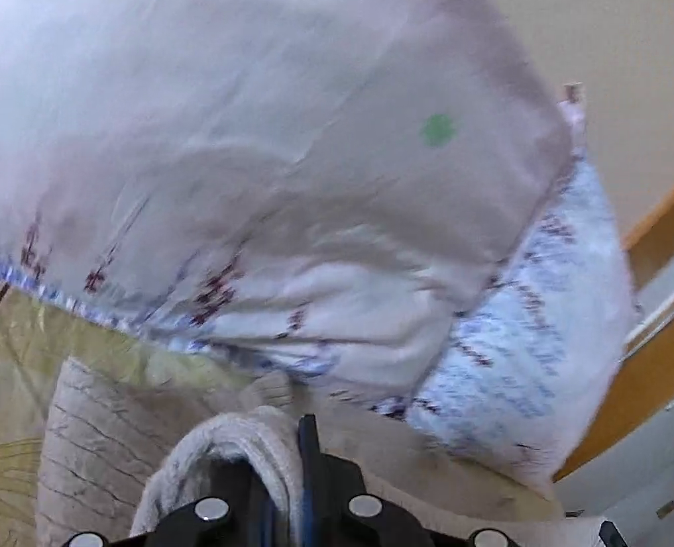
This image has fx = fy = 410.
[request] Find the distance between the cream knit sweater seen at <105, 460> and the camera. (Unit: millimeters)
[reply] 152 mm
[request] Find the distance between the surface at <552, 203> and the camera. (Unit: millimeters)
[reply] 393 mm
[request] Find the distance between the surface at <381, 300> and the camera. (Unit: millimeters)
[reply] 286 mm
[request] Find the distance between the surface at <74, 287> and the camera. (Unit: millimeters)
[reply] 189 mm
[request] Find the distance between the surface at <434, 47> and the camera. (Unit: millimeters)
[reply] 202 mm
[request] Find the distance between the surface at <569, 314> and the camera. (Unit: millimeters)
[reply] 414 mm
